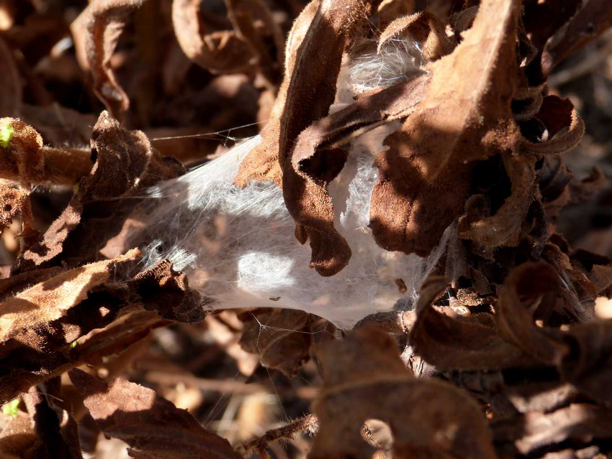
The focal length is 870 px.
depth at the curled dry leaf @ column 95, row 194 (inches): 7.0
